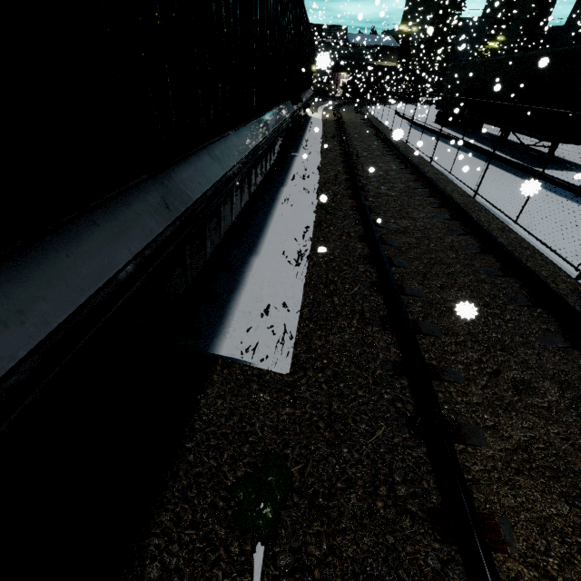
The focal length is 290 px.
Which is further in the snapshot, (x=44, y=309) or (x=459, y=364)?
(x=459, y=364)

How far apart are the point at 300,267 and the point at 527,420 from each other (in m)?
3.07

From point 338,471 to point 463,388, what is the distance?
1.47 metres

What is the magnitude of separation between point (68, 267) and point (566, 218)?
1006 cm

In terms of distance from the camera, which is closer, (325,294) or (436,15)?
(325,294)

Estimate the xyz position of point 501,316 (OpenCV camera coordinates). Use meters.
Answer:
(2.64, 0.32, 3.63)

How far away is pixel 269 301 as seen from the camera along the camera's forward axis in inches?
142

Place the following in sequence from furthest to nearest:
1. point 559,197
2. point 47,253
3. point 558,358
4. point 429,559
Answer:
point 559,197, point 558,358, point 429,559, point 47,253

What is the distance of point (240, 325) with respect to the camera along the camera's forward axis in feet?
10.5

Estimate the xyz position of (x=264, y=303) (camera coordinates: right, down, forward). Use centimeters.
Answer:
(-32, 16, 358)

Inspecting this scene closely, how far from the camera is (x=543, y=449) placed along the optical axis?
7.53 feet

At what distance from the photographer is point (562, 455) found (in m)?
2.27

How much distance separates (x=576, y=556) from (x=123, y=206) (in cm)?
333

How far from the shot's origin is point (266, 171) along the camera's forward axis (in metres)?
5.47

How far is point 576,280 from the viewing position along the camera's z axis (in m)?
4.66

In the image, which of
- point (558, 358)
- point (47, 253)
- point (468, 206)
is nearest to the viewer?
point (47, 253)

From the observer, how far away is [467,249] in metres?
5.05

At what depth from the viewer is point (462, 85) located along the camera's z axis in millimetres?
18328

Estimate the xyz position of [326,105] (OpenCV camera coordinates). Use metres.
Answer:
(3.74, -19.27, 30.30)

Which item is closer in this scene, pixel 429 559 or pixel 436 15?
pixel 429 559

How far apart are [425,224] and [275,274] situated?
3.61m

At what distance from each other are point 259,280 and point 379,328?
165 cm

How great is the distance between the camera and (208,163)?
2.50 metres
